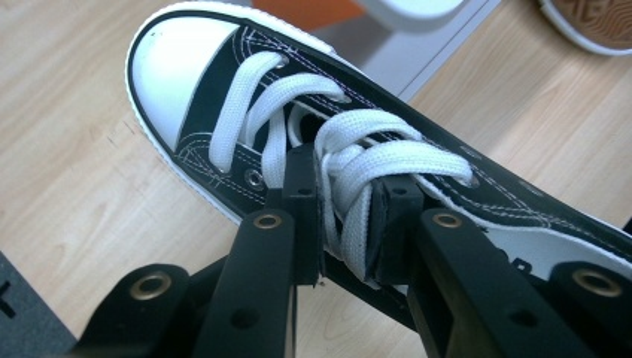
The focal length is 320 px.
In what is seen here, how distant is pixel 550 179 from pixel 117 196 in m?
0.40

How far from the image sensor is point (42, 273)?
28.2 cm

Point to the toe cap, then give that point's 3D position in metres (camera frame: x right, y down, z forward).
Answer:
[175,63], at (-0.063, -0.051, 0.143)

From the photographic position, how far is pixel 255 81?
0.398ft

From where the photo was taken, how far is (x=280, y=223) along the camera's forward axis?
3.06 inches

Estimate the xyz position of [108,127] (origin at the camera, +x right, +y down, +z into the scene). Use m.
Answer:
(-0.198, -0.049, 0.305)

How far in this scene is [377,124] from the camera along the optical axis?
4.08 inches

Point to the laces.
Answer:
(358, 160)

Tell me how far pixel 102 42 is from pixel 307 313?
32.9 cm

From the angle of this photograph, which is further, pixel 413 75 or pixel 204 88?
pixel 413 75

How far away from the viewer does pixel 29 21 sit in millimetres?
326

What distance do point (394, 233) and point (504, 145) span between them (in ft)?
0.88

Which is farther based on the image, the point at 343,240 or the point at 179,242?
the point at 179,242

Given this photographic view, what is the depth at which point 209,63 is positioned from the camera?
13.6cm

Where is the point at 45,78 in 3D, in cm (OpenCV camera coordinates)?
(-26.5, -9.9, 31.5)

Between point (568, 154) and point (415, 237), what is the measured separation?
301 millimetres

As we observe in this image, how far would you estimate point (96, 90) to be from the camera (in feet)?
1.02

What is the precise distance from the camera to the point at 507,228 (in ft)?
0.32

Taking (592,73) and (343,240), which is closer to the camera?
(343,240)
